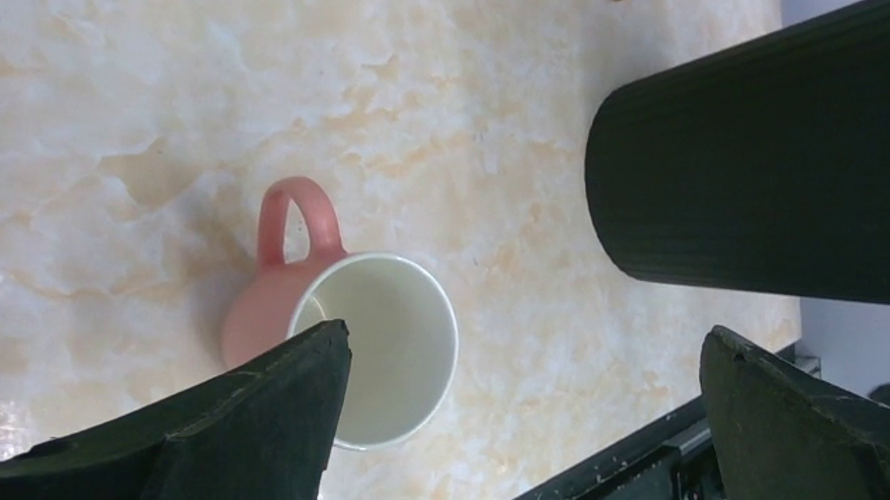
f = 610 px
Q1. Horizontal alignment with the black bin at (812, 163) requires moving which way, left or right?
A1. right

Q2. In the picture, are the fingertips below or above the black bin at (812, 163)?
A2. below

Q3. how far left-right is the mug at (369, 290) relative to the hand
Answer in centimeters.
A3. left: 7.1 cm

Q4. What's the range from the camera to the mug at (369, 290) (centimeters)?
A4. 29.1 cm

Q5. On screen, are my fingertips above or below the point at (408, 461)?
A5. above

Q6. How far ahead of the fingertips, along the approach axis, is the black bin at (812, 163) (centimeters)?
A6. 20.4 cm

